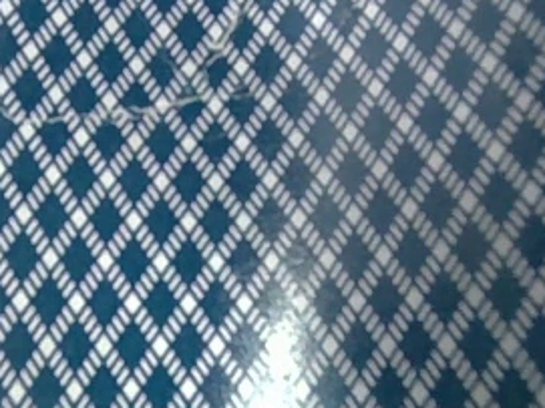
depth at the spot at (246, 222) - 2.4 inches.
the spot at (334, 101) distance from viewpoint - 2.4 inches.
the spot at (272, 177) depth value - 2.4 inches.
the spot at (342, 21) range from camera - 2.4 inches.
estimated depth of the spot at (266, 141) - 2.4 inches.
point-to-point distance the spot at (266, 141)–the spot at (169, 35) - 0.5 inches.
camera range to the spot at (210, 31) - 2.5 inches.
